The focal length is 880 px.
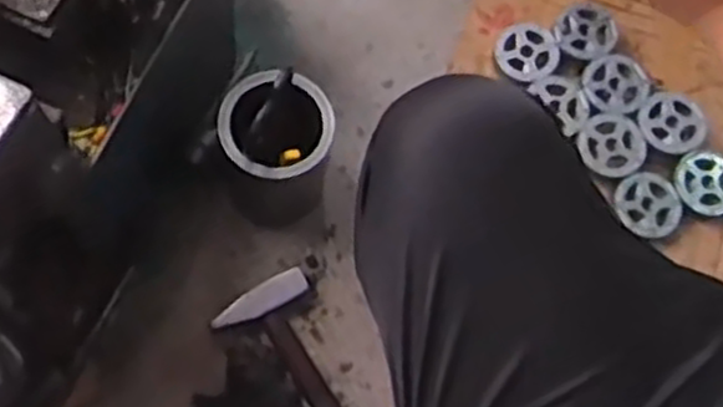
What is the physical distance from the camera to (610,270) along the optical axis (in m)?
0.593

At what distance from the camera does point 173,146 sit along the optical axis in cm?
100.0

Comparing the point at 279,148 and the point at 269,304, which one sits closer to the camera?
the point at 279,148

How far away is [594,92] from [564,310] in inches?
23.19

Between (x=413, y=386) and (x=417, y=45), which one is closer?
(x=413, y=386)

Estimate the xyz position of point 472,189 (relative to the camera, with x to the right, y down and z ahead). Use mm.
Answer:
(71, -9, 578)

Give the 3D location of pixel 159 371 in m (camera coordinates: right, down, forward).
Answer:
(-0.223, 0.185, 0.981)

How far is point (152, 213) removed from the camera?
1.000 m

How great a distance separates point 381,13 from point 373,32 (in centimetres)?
2.9

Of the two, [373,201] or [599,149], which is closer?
[373,201]

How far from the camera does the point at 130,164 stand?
3.217 feet

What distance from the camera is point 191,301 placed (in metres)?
1.014

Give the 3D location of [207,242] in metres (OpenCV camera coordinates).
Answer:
(-0.179, 0.044, 1.022)

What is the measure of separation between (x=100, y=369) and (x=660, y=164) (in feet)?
2.302

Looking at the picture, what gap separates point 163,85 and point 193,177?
0.112 meters

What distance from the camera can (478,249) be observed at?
0.582 m

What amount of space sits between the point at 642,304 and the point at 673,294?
0.030 m

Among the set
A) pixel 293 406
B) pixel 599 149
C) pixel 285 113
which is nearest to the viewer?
pixel 285 113

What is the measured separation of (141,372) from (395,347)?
43.9 cm

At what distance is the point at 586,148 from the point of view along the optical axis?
42.90 inches

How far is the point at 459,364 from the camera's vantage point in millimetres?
601

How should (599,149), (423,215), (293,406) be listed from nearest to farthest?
(423,215) < (293,406) < (599,149)

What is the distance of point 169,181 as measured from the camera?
3.291 feet
